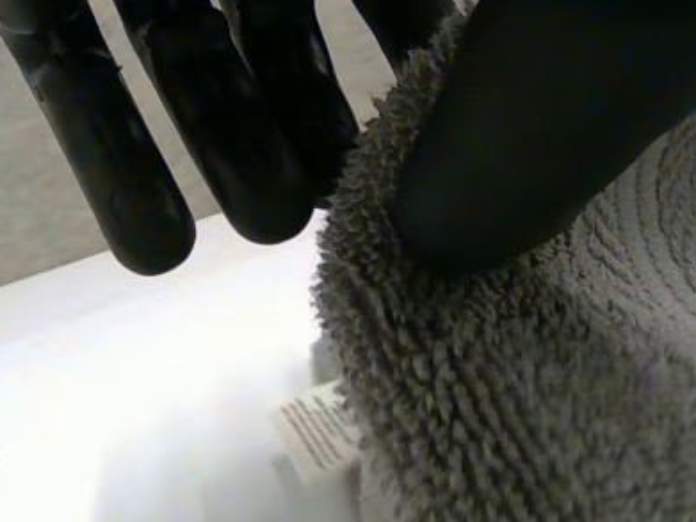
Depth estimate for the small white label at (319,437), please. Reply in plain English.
The small white label at (319,437) sits about 9.1 inches away.
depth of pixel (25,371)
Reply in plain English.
Depth: 14.6 inches.
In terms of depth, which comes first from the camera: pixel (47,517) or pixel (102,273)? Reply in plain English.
That's pixel (47,517).
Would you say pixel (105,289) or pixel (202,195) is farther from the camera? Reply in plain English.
Pixel (202,195) is more distant.
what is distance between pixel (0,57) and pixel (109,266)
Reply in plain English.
I'd say 7.1 inches.
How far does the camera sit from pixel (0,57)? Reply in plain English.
Estimated at 21.0 inches.
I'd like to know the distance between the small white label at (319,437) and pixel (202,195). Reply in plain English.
~16.0 inches
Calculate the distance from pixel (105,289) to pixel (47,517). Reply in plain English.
The distance is about 10.2 inches.
